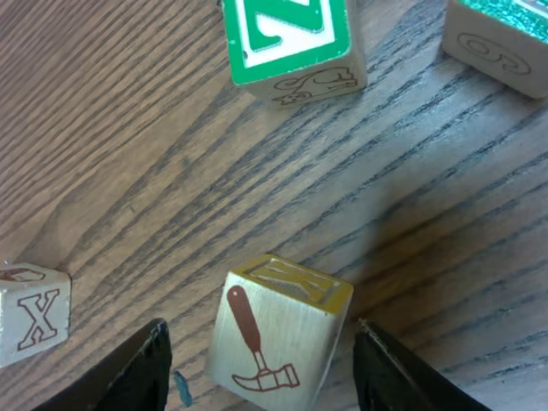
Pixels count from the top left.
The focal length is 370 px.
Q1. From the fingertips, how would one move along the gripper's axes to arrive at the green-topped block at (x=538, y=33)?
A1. 5.2 centimetres to the right, 7.2 centimetres up and 0.4 centimetres forward in the gripper frame.

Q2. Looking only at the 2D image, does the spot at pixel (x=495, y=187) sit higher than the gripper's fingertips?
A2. Yes.

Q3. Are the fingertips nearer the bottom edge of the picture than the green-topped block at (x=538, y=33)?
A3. Yes.

